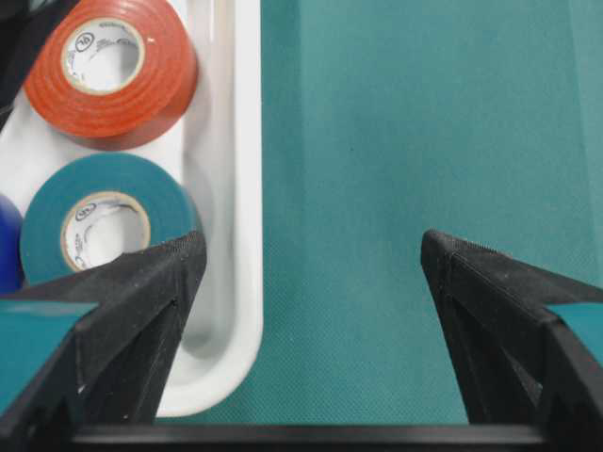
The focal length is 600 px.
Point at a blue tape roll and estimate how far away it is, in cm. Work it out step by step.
Position in the image: (73, 198)
Endpoints: (22, 235), (175, 182)
Span in pixels = √((175 − 22)² + (235 − 182)²) = 162 px
Actual span ≈ 6.6 cm
Depth = focal length × actual span ÷ span in pixels = 600 × 6.6 ÷ 162 = 24.4 cm
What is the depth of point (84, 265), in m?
0.251
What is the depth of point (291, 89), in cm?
27.0
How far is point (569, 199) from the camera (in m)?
0.249
